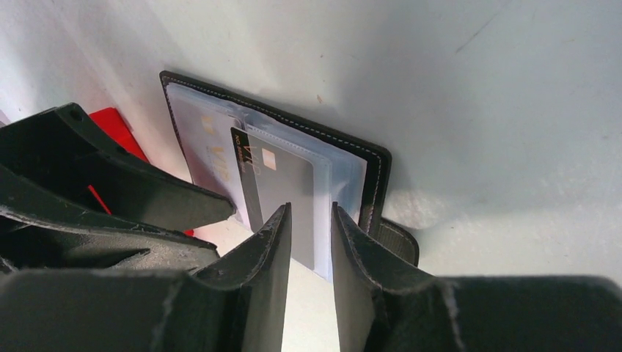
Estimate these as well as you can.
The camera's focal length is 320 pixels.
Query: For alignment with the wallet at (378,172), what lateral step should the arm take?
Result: 1.1 inches to the right.
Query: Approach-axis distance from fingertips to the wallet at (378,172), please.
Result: 0.2 inches.
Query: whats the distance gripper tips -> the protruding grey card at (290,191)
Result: 0.9 inches.
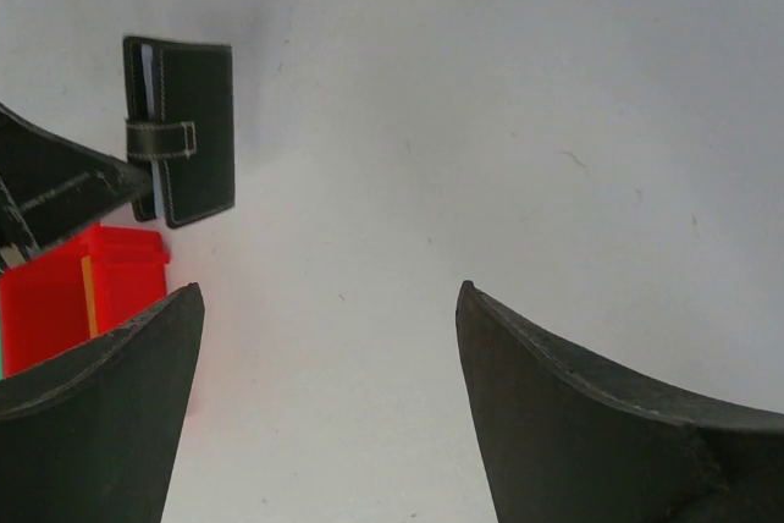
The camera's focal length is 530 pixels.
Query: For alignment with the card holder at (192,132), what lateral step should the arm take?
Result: 3.2 inches to the left.
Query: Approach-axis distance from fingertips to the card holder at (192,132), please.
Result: 6.5 inches.
